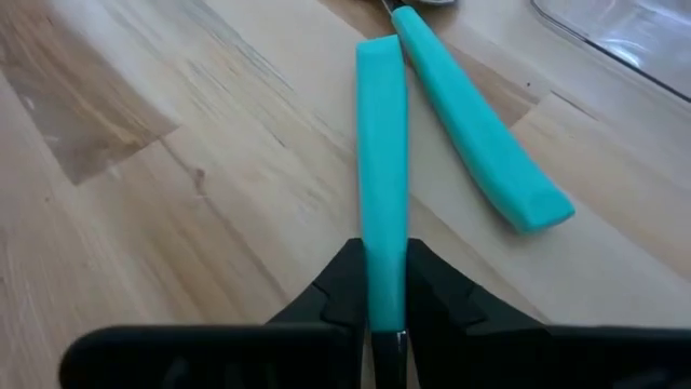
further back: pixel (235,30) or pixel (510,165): pixel (235,30)
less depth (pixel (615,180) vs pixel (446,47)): pixel (615,180)
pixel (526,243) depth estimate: 9 centimetres
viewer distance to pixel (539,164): 10 centimetres
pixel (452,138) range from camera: 10 centimetres
